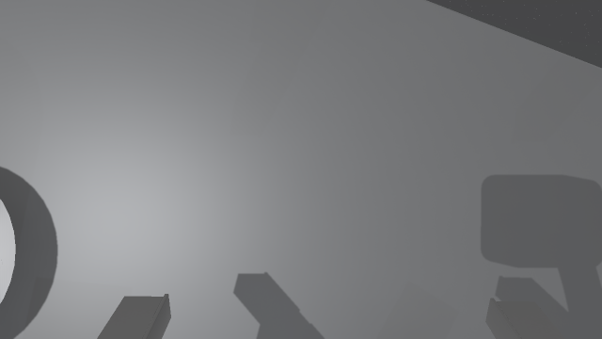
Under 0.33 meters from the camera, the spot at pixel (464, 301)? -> Yes
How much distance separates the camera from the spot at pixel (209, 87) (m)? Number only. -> 0.203
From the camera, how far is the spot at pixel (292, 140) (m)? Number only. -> 0.200
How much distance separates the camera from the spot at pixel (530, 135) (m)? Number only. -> 0.199
